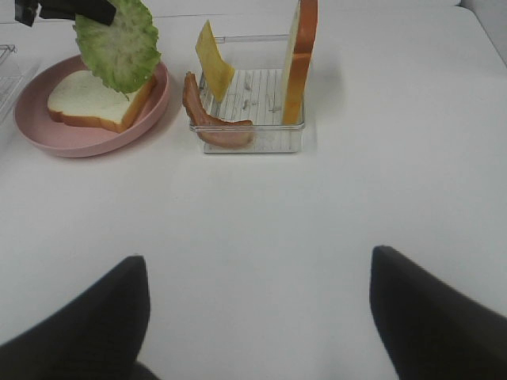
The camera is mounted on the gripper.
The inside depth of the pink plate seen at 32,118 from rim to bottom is 22 mm.
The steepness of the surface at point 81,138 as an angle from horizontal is 0°.
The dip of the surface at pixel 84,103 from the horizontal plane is 2°.
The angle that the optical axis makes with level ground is 52°.
